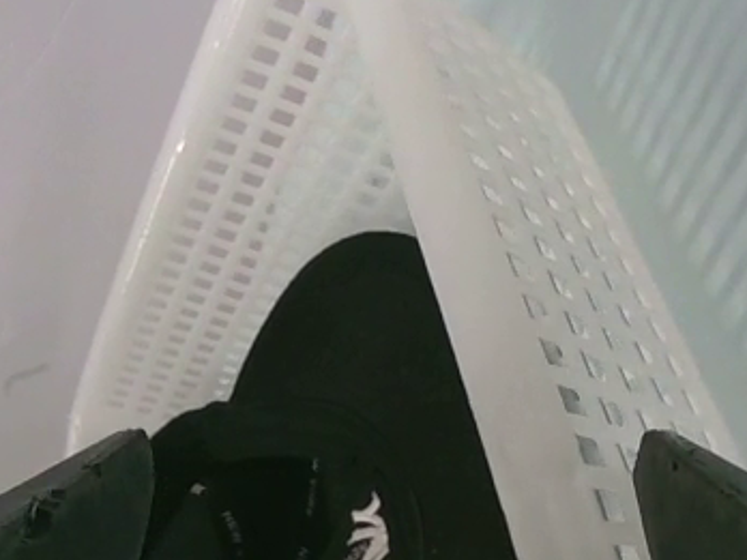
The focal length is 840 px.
The basket near (430,114) within 3.6 cm of the fingers' ends?
(a) No (b) Yes
-> (a)
